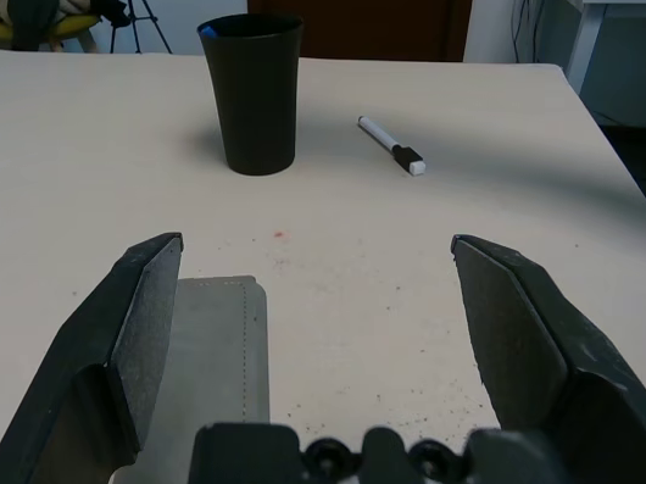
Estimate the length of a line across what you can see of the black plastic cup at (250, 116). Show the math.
Actual size ≈ 13.3 cm
Opposite edges: (250, 15), (250, 174)
Apparent size = 174 - 15 = 159 px
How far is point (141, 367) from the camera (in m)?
0.09
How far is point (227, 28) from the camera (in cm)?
38.9
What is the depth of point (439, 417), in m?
0.21
